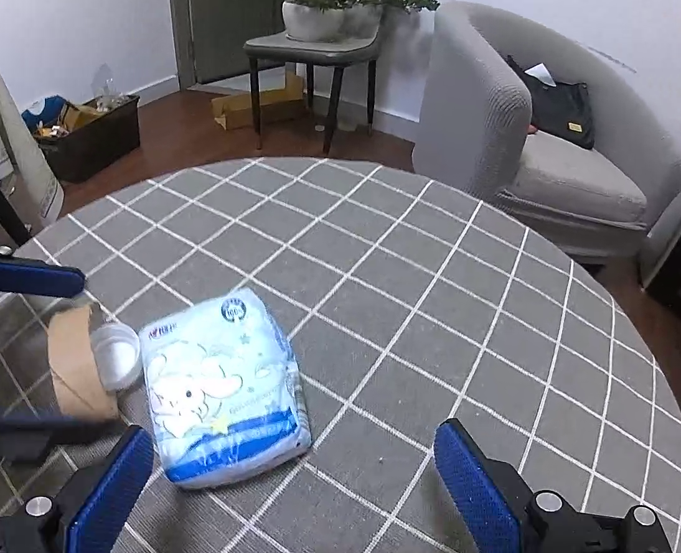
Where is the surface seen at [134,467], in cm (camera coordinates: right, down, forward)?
(-5.7, 5.3, 8.6)

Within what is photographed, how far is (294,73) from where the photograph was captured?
5.334 ft

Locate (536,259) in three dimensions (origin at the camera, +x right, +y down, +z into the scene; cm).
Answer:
(13.4, -1.5, 23.8)

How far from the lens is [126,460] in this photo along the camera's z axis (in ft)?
0.269

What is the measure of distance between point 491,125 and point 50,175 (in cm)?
81.1

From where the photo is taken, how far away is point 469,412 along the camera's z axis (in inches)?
6.11

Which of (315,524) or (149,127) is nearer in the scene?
(315,524)

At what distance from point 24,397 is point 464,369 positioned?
215 millimetres

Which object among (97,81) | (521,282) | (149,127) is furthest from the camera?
(149,127)

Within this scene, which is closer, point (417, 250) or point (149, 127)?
point (417, 250)

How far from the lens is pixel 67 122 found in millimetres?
1122

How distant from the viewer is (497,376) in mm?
170

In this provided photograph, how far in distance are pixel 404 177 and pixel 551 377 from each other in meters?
0.180

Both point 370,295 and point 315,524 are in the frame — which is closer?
point 315,524

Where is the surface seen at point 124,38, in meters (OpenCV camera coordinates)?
(-1.093, -1.339, 1.523)

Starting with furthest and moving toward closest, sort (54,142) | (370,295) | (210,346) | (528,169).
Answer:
(54,142)
(528,169)
(370,295)
(210,346)

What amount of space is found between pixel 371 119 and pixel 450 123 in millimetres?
766

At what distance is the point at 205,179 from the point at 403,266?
15.9cm

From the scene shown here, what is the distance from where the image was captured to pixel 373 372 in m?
0.166

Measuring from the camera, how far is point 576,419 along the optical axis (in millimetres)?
155

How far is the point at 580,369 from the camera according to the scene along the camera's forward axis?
0.581 ft

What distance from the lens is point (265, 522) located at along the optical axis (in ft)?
0.374

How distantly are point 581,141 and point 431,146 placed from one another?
47.5 centimetres
